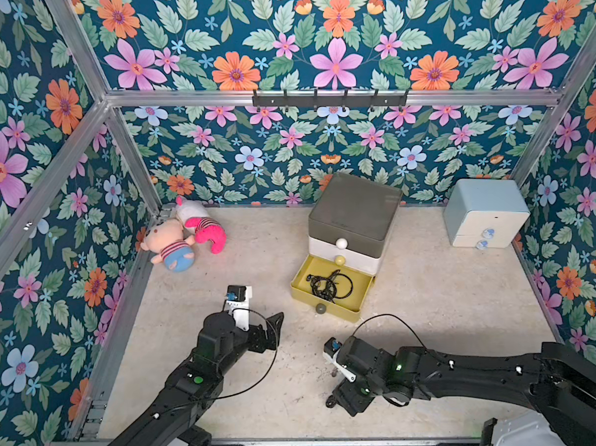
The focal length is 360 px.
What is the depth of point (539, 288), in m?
1.079
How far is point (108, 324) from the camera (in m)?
1.007
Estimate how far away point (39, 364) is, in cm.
76.0
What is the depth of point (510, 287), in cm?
103.1
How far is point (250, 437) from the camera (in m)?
0.797
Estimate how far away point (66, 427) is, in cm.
83.5
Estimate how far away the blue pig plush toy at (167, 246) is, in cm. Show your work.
Physical size ≈ 12.5 cm
Endpoints: (150, 261), (184, 232)
Apparent size = √((184 - 150)² + (261 - 232)²) = 45 px
Distance = focal length · physical size / apparent size = 360 · 12.5 / 45 = 100.0 cm
